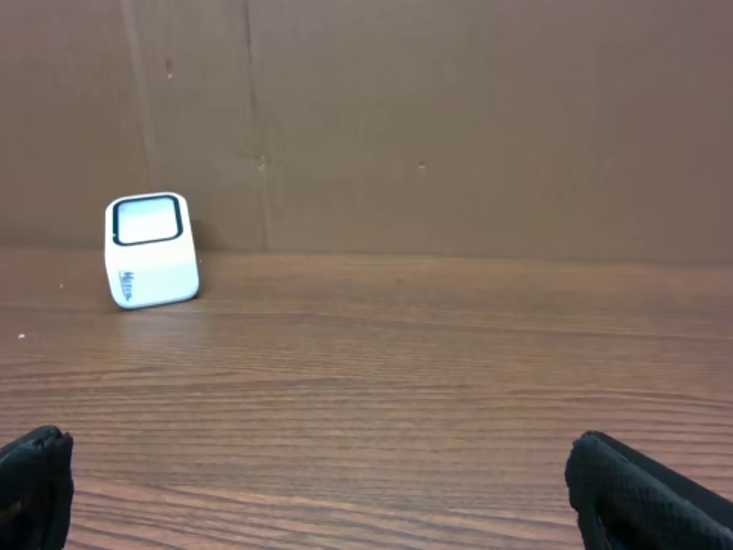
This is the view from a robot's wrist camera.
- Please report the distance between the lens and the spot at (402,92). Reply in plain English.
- In this image, the depth of the spot at (402,92) is roughly 55.4 cm.
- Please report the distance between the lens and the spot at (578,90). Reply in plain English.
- In this image, the depth of the spot at (578,90) is roughly 54.2 cm.
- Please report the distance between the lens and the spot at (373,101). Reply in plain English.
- In this image, the depth of the spot at (373,101) is roughly 56.1 cm.
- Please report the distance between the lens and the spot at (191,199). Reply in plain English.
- In this image, the depth of the spot at (191,199) is roughly 62.7 cm.
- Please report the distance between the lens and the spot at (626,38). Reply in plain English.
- In this image, the depth of the spot at (626,38) is roughly 51.7 cm.
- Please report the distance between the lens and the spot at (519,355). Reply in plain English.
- In this image, the depth of the spot at (519,355) is roughly 44.3 cm.
